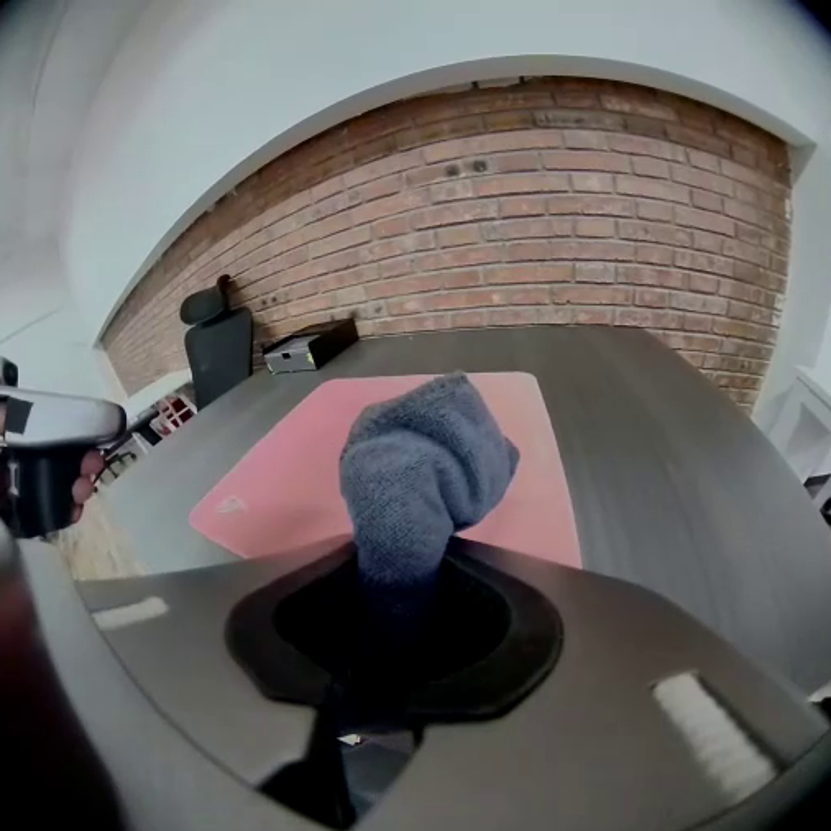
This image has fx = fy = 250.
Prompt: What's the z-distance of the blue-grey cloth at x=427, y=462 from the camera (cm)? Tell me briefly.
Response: Around 8.8 centimetres.

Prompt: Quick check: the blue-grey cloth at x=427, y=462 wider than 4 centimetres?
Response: yes

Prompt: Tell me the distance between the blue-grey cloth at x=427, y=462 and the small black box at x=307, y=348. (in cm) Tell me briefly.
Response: Just about 62.7 centimetres.

